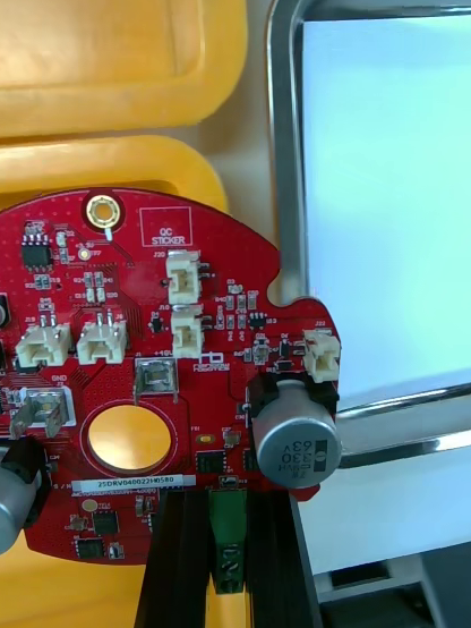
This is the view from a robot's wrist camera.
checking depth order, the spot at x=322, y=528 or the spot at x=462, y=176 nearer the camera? The spot at x=462, y=176
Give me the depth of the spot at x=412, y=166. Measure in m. 0.234 m
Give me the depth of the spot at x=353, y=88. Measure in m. 0.215 m
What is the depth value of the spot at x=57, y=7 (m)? 0.182 m
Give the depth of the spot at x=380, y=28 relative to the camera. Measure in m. 0.207 m
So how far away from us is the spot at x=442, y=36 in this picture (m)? 0.214 m
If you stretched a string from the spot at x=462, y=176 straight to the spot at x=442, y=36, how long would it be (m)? 0.071 m
